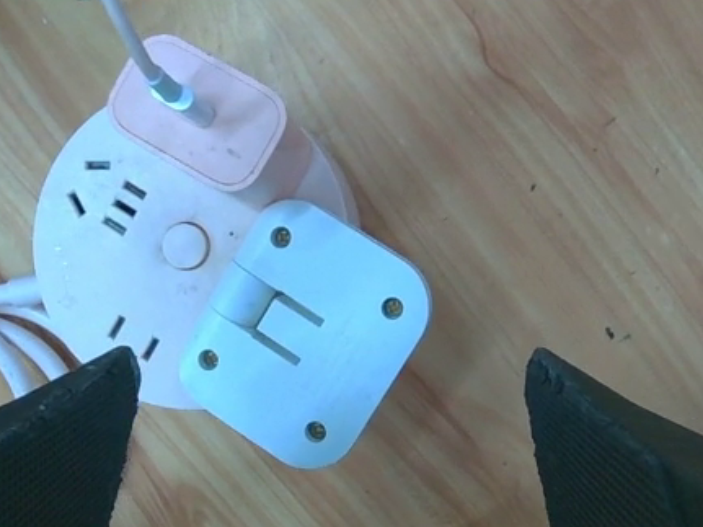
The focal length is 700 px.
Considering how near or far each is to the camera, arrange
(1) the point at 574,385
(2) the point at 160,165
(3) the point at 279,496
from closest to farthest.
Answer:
(1) the point at 574,385, (2) the point at 160,165, (3) the point at 279,496

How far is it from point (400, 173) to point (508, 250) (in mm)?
43

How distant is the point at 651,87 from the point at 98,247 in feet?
0.594

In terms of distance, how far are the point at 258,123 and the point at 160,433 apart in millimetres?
130

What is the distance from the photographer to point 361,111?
235 millimetres

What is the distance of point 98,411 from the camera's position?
12.5 centimetres

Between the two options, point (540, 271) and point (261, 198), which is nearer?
point (261, 198)

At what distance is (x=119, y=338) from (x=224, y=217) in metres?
0.050

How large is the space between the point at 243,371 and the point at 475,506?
0.313 ft

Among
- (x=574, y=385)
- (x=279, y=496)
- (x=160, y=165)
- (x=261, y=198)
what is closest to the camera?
(x=574, y=385)

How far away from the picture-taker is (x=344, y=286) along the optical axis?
0.618 feet

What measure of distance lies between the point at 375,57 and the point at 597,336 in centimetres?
11.7

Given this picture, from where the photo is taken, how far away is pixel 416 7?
232 millimetres

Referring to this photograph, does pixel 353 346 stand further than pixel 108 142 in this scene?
No

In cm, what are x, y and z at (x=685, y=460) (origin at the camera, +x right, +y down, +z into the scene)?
(4.1, 2.4, 8.5)

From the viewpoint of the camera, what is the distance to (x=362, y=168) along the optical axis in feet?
0.770

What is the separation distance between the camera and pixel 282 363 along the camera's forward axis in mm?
191

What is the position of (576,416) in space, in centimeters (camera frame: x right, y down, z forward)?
(3.6, 2.5, 11.2)

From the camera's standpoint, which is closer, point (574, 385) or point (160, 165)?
point (574, 385)

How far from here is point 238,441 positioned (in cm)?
24.2

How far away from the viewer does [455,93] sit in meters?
0.230

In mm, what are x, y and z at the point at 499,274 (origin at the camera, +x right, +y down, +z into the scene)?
(49, 4, 230)

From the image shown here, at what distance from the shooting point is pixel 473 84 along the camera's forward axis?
23.0cm
